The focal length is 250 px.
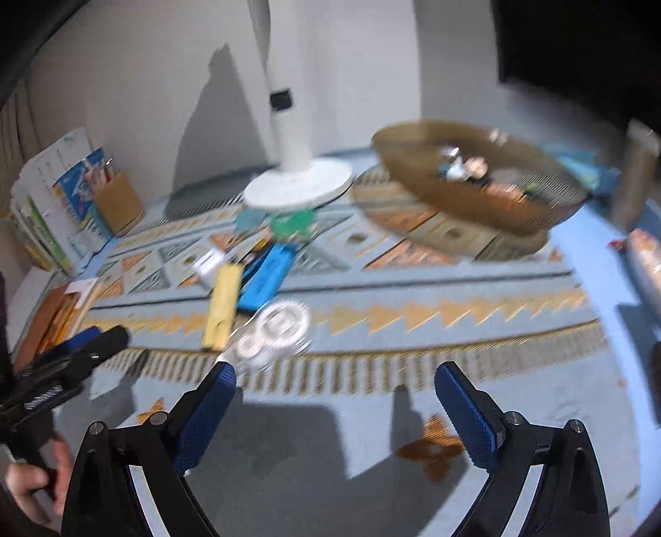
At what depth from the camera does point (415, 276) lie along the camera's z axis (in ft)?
0.666

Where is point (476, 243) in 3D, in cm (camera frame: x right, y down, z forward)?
(14.1, -4.9, 22.0)

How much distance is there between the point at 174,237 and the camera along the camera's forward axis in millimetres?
323

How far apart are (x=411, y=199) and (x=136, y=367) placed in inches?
13.77

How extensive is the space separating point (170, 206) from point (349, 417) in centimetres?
51.1

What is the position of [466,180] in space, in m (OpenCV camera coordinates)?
(0.174, -0.146, 0.277)

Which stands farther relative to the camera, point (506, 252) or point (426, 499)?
point (506, 252)

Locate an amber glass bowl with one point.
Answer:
(474, 186)

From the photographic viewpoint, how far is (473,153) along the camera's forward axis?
1.025ft

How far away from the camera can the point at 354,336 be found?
0.175 meters

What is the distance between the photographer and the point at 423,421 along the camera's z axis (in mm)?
128

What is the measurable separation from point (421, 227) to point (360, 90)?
261 millimetres

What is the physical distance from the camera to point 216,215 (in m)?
0.337

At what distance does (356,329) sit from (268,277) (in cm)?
8.6

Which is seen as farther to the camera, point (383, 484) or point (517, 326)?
point (517, 326)

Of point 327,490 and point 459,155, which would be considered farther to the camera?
point 459,155

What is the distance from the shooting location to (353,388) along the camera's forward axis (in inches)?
5.91

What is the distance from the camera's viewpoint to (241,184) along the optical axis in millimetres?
399

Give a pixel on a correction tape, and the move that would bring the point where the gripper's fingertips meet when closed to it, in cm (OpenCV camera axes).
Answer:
[277,330], offset (-4.0, -1.0, 4.3)
